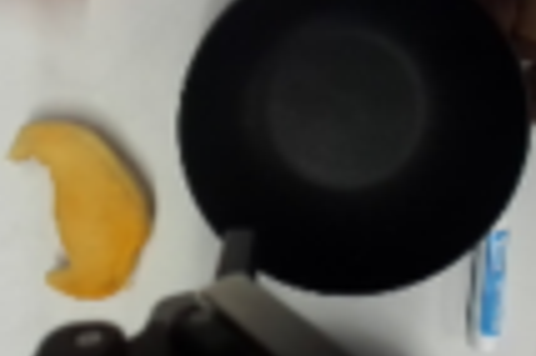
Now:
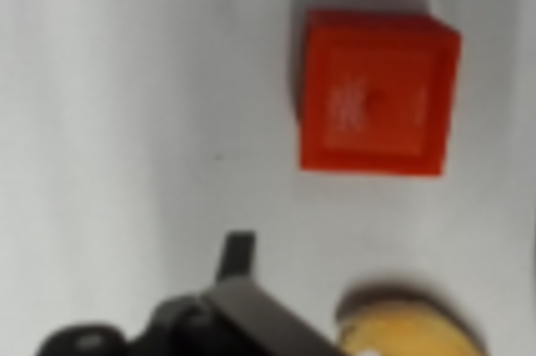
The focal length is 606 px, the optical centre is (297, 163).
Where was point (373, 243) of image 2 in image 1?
[54, 71]
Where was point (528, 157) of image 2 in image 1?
[184, 10]
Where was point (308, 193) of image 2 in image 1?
out of view
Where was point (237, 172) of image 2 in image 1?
out of view
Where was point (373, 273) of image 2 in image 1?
[54, 100]
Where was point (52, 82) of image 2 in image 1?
out of view
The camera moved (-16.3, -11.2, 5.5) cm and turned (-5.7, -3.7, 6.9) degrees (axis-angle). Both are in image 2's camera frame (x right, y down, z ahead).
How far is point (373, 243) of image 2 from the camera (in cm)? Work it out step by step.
In image 1: (54, 71)
Lens distortion: small
With the camera's turn undone = (54, 71) rotated by (5.7, 3.7, -6.9) degrees = (82, 39)
Parallax in x = 82 - 373 = -291 px
Pixels from centre = 82 - 297 = -215 px
Depth = (focal length * move right - pixels from centre * move ahead) / parallax = (606 * (-16.3) - (-215) * 5.5) / (-291) = (-9877.8 - (-1182.5)) / (-291) = -8695.3 / (-291) = 29.9 cm
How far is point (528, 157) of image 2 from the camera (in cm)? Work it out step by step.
In image 1: (184, 10)
Lens distortion: small
With the camera's turn undone = (184, 10) rotated by (5.7, 3.7, -6.9) degrees = (200, -41)
Parallax in x = 200 - 528 = -328 px
Pixels from centre = 200 - 297 = -97 px
Depth = (focal length * move right - pixels from centre * move ahead) / parallax = (606 * (-16.3) - (-97) * 5.5) / (-328) = (-9877.8 - (-533.5)) / (-328) = -9344.3 / (-328) = 28.5 cm
